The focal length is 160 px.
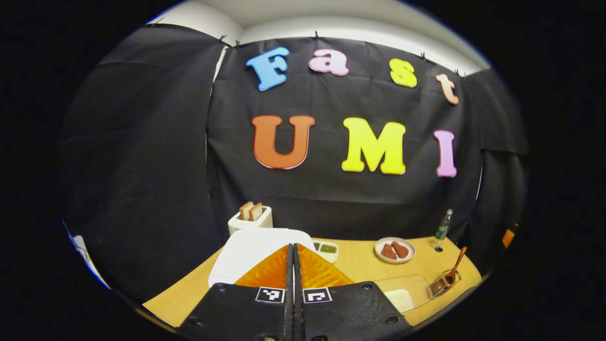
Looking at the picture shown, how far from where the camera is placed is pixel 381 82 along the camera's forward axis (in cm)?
64.7

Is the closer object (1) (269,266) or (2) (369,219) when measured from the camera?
(1) (269,266)

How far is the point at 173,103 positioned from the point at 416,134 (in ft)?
3.850

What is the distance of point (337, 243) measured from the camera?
2.019ft

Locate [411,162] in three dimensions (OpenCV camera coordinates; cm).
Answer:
(53.1, -5.0, 65.3)

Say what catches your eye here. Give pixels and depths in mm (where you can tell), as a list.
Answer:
- white rice cooker (249, 247)
- toaster (250, 219): 509 mm
- spoon (451, 272)

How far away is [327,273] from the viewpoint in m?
0.086

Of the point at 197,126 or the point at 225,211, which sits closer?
the point at 197,126

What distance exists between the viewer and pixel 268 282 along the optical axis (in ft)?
0.247

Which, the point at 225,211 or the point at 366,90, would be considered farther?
the point at 225,211

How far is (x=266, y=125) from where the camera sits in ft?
2.402

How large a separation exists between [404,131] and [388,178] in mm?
276

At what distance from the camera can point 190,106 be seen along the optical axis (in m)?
0.575

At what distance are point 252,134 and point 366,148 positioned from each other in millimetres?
550

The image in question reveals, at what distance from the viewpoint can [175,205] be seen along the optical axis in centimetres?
54.8

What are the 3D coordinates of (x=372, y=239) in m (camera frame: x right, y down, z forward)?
(0.365, 0.397, 0.698)

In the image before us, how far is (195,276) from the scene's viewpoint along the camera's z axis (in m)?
0.301

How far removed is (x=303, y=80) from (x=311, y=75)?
0.175ft
